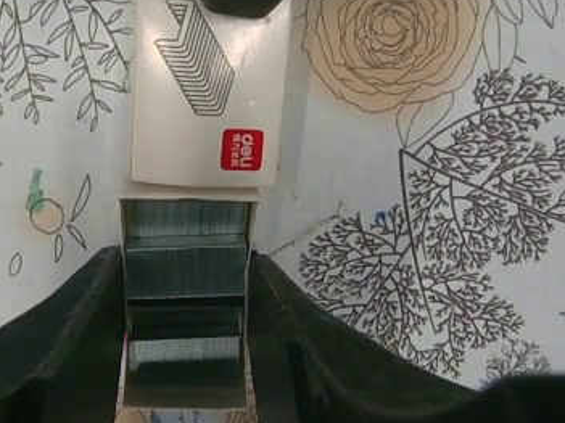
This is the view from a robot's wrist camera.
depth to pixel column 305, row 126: 5.7 inches
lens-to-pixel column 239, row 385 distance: 5.8 inches
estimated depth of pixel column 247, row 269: 5.5 inches
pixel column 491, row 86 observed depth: 5.9 inches
